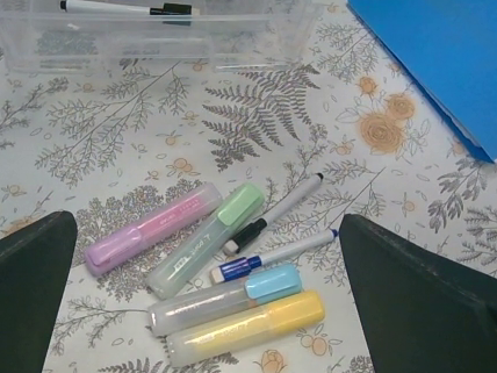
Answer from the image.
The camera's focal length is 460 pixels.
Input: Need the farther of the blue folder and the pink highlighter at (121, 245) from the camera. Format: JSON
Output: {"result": "blue folder"}
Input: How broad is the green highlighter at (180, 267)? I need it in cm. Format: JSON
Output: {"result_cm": 2.3}
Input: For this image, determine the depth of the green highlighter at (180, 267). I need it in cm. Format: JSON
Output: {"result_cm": 34.4}
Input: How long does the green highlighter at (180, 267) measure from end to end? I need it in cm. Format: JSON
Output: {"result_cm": 11.8}
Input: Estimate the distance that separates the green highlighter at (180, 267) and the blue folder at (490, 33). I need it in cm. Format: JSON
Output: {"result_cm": 43.4}
